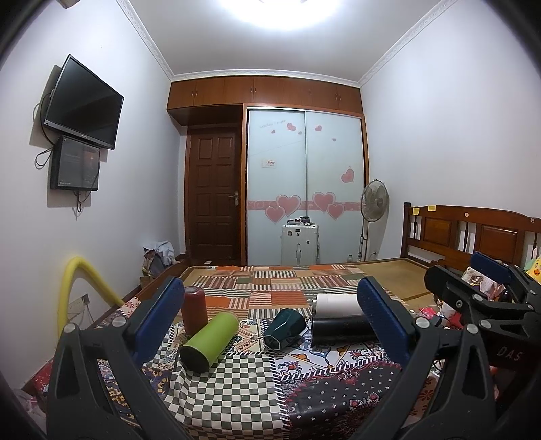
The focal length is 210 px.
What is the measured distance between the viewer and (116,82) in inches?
40.96

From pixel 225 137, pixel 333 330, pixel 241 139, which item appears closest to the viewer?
pixel 333 330

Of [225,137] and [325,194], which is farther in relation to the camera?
[225,137]

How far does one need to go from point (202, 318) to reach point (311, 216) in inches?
83.11

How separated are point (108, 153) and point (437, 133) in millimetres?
2553

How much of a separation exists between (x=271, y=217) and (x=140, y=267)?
1.535m

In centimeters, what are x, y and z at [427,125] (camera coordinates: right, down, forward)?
(130.3, -76.6, 123.6)

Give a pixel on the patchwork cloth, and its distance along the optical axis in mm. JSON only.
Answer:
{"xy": [236, 388], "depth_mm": 260}

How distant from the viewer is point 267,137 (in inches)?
91.40

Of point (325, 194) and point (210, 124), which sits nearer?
point (325, 194)

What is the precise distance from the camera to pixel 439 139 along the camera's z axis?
3.727 ft

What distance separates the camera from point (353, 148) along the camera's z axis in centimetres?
237.2

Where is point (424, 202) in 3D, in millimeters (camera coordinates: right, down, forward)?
(1293, -126, 1405)

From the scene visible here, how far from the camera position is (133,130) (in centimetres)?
148.4

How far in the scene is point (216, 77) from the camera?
2.161 meters

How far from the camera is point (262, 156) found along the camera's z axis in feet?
7.669

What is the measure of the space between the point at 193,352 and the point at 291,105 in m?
2.569

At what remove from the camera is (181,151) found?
280.6cm
